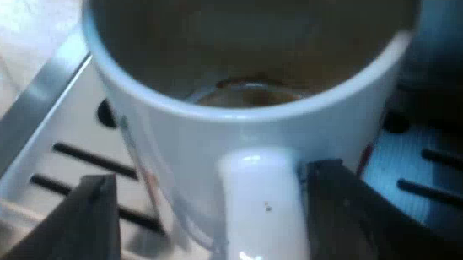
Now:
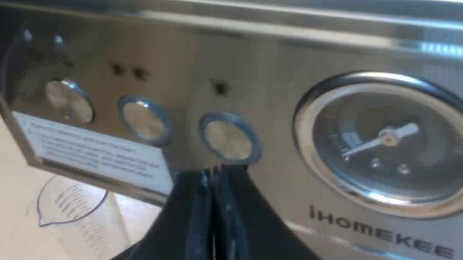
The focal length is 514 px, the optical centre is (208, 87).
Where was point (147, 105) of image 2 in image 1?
out of view
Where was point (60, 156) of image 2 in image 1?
out of view
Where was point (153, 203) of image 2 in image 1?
out of view
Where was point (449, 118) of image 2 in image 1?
out of view
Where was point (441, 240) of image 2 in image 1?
out of view
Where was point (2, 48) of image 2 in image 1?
out of view
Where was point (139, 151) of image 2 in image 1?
out of view
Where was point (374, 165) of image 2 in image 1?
out of view
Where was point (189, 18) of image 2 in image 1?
out of view
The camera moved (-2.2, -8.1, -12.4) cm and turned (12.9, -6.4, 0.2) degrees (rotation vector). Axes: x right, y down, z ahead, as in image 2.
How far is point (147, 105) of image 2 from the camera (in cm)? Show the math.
Same point in image 1: out of view, so can't triangulate
Estimated depth ≈ 15.8 cm
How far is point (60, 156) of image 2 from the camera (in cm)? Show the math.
Same point in image 1: out of view, so can't triangulate
Estimated depth ≈ 20.6 cm
